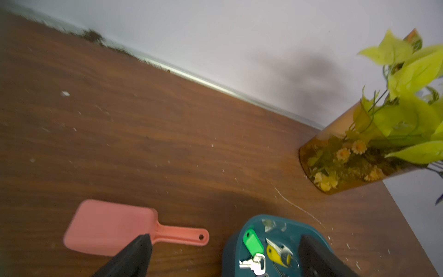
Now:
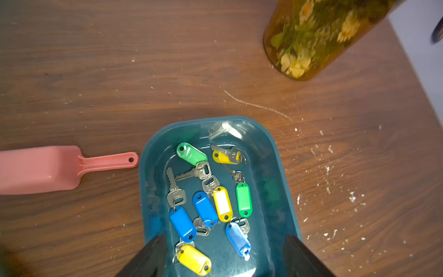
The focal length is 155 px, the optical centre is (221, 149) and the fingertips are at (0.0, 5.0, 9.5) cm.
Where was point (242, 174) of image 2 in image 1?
out of view
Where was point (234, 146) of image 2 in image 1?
[286, 247]
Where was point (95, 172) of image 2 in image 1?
[165, 243]
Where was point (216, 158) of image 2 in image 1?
[269, 254]
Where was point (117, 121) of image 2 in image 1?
[192, 193]
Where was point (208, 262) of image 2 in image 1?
out of view
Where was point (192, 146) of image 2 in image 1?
[256, 234]
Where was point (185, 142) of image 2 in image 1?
[252, 229]
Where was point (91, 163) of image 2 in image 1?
[164, 232]
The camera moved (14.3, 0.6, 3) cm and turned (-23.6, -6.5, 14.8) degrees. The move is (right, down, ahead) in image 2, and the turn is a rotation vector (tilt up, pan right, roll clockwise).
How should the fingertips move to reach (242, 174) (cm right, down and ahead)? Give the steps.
Match in image 1: out of view, so can't triangulate
Depth by eye ~ 24.9 cm
Right of the camera ~ 3.4 cm
Down from the camera ~ 3.7 cm
From the fingertips = (right, down, depth) - fingertips = (3.4, 3.7, 24.9) - (0.0, 5.0, 9.5) = (3.4, -1.3, 15.4) cm
If I closed now, would that point be between the fingertips? no
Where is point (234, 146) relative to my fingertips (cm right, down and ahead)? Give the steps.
Match in image 1: (286, 247)
Lens distortion: small
Corrected for the turn = (286, 247) rotated by (23.6, 6.5, -14.8) degrees = (311, 157)
Disparity in x = 311 - 234 = 77 px
Pixels from centre = 311 - 221 = 90 px
Depth = (focal length * move right - pixels from centre * move ahead) / disparity = (155 * 14.3 - 90 * 3) / 77 = (2216.5 - 270) / 77 = 1946.5 / 77 = 25.3 cm
Right of the camera = (x - centre x) * depth / focal length = (234 - 221) * 25.3 / 155 = 2.1 cm
Down from the camera = (y - centre y) * depth / focal length = (146 - 149) * 25.3 / 155 = -0.5 cm
From the fingertips = (right, down, depth) - fingertips = (2.1, -0.5, 25.3) - (0.0, 5.0, 9.5) = (2.1, -5.5, 15.8) cm
If I closed now, would that point be between the fingertips? no
